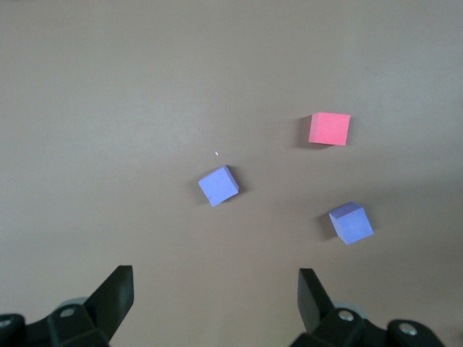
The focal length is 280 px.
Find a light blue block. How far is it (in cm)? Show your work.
Position in the image: (219, 186)
Endpoints: (205, 193), (233, 177)
Size in the image = sqrt((233 - 205)**2 + (193 - 177)**2) = 32 px
True size ~ 6.7 cm
Depth = focal length * true size / size in the image = 280 * 6.7 / 32 = 58.6 cm
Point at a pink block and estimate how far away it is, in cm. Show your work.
Position in the image: (328, 126)
Endpoints: (311, 126), (347, 130)
Size in the image = sqrt((347 - 311)**2 + (130 - 126)**2) = 36 px
True size ~ 6.8 cm
Depth = focal length * true size / size in the image = 280 * 6.8 / 36 = 52.9 cm
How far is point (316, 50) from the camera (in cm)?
58.1
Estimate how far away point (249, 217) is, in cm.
63.3
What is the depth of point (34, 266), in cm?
67.3
